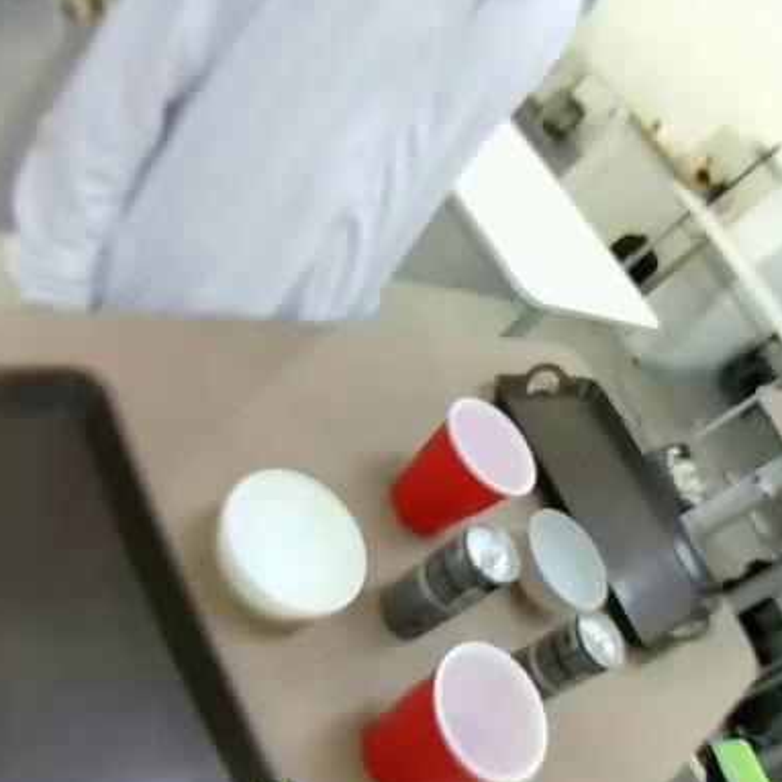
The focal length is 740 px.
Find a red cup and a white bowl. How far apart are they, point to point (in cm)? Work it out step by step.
Red cup: at (474, 464), depth ≈ 60.6 cm
White bowl: at (288, 544), depth ≈ 50.0 cm
Offset across the image ≈ 14.1 cm
Depth offset = 60.6 - 50.0 = 10.6 cm
Straight-line distance = √(offset across the image² + depth offset²) = √(14.1² + 10.6²) = 17.6 cm
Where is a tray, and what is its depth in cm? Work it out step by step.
Pixel: (593, 472)
Edges: (536, 368), (686, 637)
Span in pixels = √((686 - 536)² + (637 - 368)²) = 308 px
Actual span ≈ 41.6 cm
Distance from the camera = focal length × actual span / span in pixels = 740 × 41.6 / 308 = 99.9 cm
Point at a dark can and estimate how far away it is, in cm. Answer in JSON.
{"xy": [474, 564], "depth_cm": 52.9}
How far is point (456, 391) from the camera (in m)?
0.852
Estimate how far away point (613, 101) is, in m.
4.858
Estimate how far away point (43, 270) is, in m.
0.583
